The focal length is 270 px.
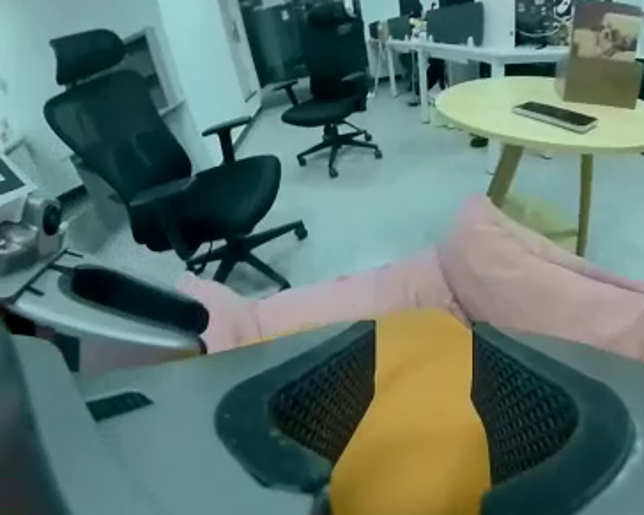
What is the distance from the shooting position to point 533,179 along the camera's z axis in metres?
1.19

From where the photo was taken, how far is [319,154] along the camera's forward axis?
6.883 feet

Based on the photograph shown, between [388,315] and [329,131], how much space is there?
1.72m

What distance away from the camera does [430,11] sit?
1.22 meters

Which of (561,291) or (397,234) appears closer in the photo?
(561,291)

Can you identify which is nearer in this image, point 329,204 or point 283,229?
point 283,229

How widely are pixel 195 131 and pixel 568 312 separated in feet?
7.81

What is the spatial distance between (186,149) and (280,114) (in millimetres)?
1740

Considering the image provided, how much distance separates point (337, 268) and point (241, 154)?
186.2 cm

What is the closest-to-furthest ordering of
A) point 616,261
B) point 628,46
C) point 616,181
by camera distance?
point 628,46, point 616,261, point 616,181

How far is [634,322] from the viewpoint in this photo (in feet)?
0.47

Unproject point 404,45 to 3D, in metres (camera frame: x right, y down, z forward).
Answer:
(0.618, -1.902, 1.857)

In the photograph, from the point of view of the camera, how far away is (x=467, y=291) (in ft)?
1.24

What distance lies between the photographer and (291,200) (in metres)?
1.72

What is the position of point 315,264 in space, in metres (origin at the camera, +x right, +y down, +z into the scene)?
(-0.029, 0.033, 1.289)

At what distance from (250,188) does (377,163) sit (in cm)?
106.8

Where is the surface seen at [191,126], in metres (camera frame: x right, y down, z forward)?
(-1.047, -0.923, 1.936)

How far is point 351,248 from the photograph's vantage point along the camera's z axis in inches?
50.77

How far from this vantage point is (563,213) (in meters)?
0.96

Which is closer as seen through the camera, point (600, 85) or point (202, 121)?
point (600, 85)

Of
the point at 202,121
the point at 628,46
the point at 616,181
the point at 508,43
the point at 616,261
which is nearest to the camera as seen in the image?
the point at 628,46

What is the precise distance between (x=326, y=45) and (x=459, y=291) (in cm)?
194.2

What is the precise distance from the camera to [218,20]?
2314 millimetres
